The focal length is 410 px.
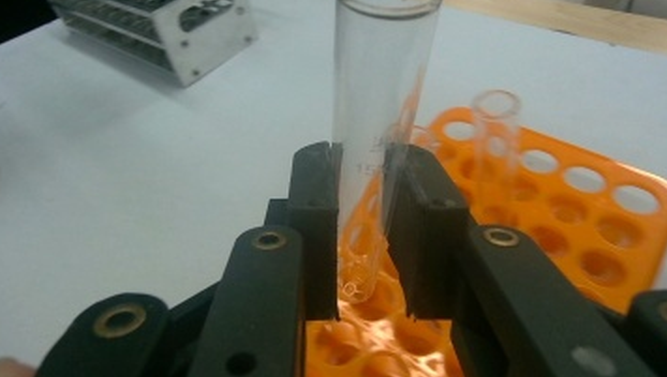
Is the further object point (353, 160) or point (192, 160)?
point (192, 160)

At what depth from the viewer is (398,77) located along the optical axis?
2.81 inches

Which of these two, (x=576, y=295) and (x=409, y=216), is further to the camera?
(x=409, y=216)

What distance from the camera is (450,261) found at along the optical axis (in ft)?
0.27

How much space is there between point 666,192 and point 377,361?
0.15m

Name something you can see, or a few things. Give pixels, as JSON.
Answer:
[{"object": "clear glass tube", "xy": [381, 79]}]

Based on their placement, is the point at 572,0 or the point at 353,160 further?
the point at 572,0

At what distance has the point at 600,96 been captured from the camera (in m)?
0.30

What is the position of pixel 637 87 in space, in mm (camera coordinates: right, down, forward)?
(231, -77, 306)

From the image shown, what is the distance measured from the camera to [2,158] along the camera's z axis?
0.35 meters

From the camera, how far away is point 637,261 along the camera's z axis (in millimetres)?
166

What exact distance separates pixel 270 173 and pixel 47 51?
1.208ft

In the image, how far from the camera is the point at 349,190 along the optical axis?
87mm

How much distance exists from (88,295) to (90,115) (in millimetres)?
198

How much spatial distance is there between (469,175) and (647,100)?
19.0cm

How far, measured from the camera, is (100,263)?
261 millimetres

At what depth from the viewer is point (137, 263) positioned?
257 mm

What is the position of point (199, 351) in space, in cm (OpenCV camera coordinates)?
(-1.7, 2.1, 5.1)
